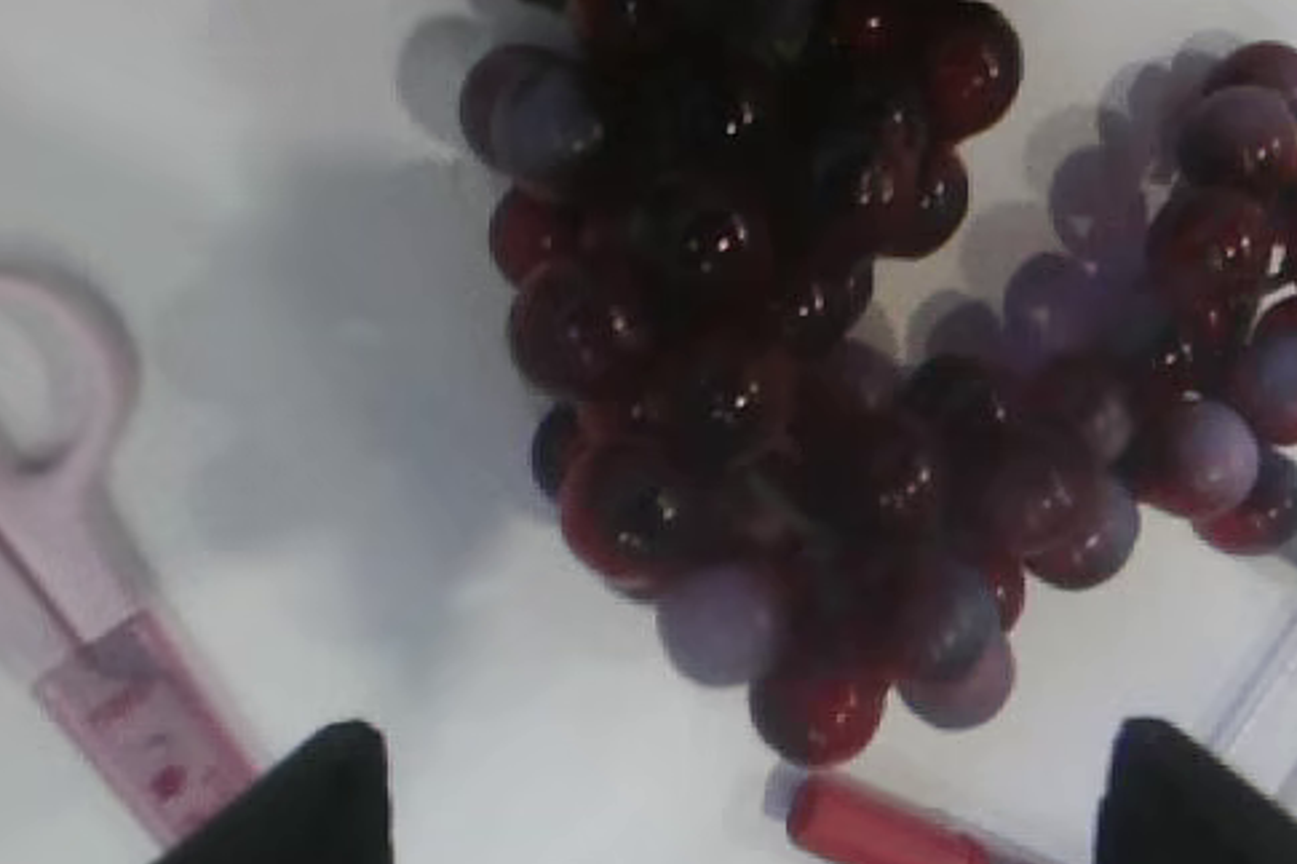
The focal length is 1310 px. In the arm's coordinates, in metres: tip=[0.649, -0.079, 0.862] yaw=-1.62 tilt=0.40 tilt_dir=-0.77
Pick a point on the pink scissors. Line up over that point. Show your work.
Pink scissors: at (12, 547)
Going straight down, the gripper lands at: (583, 622)
Gap right in the image: about -0.080 m
Gap up in the image: about 0.016 m
Image right, in the arm's axes = (cos(yaw), sin(yaw)) = (cos(-1.62), sin(-1.62)) = (-0.049, -0.999)
Image up, in the arm's axes = (-sin(yaw), cos(yaw)) = (0.999, -0.049)
Move = gap right * image right + gap up * image up = -0.080 * (-0.049, -0.999) + 0.016 * (0.999, -0.049) = (0.020, 0.079) m
Target = tip + move = (0.649, -0.079) + (0.020, 0.079) = (0.669, 0.000) m
Distance to move = sqrt(0.020^2 + 0.079^2) = 0.081 m
Lined up before the move (within 0.02 m)? 0.081 >= 0.02, so no
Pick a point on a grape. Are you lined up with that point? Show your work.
Grape: at (1271, 514)
Going straight down, the gripper lands at: (583, 622)
Gap right in the image: about 0.106 m
Gap up in the image: about 0.018 m
Image right, in the arm's axes = (cos(yaw), sin(yaw)) = (cos(-1.62), sin(-1.62)) = (-0.049, -0.999)
Image up, in the arm's axes = (-sin(yaw), cos(yaw)) = (0.999, -0.049)
Move = gap right * image right + gap up * image up = 0.106 * (-0.049, -0.999) + 0.018 * (0.999, -0.049) = (0.013, -0.107) m
Target = tip + move = (0.649, -0.079) + (0.013, -0.107) = (0.662, -0.186) m
Distance to move = sqrt(0.013^2 + (-0.107)^2) = 0.108 m
Lined up (within 0.02 m)? 0.108 >= 0.02, so no
